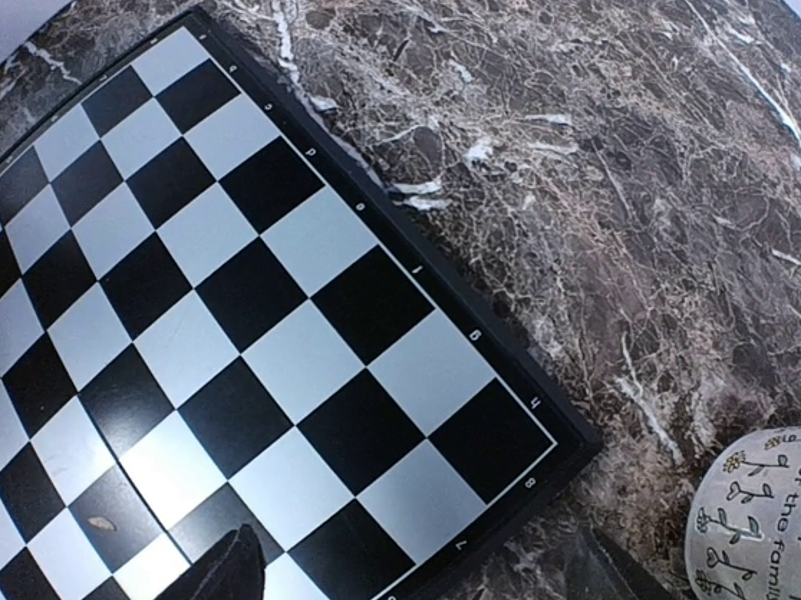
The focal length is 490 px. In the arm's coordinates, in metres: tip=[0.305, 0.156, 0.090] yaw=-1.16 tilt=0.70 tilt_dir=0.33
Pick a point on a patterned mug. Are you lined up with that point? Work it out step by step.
Patterned mug: at (785, 563)
Where the gripper would land if lowered straight down: (402, 512)
Error right in the image ~ 0.114 m
Error up in the image ~ -0.021 m
Image right, in the arm's axes = (cos(yaw), sin(yaw)) = (cos(-1.16), sin(-1.16)) = (0.399, -0.917)
Image up, in the arm's axes = (-sin(yaw), cos(yaw)) = (0.917, 0.399)
Move = error right * image right + error up * image up = 0.114 * (0.399, -0.917) + (-0.021) * (0.917, 0.399) = (0.026, -0.113) m
Goal = tip + move = (0.305, 0.156) + (0.026, -0.113) = (0.331, 0.043) m
Distance to move = sqrt(0.026**2 + (-0.113)**2) = 0.116 m
Lined up (within 0.02 m)? 0.116 >= 0.02, so no
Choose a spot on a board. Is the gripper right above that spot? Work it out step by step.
Board: at (220, 343)
Where the gripper would land if lowered straight down: (402, 512)
Error right in the image ~ -0.064 m
Error up in the image ~ 0.057 m
Image right, in the arm's axes = (cos(yaw), sin(yaw)) = (cos(-1.16), sin(-1.16)) = (0.399, -0.917)
Image up, in the arm's axes = (-sin(yaw), cos(yaw)) = (0.917, 0.399)
Move = error right * image right + error up * image up = -0.064 * (0.399, -0.917) + 0.057 * (0.917, 0.399) = (0.027, 0.081) m
Goal = tip + move = (0.305, 0.156) + (0.027, 0.081) = (0.332, 0.237) m
Distance to move = sqrt(0.027**2 + 0.081**2) = 0.085 m
Lined up (within 0.02 m)? 0.085 >= 0.02, so no
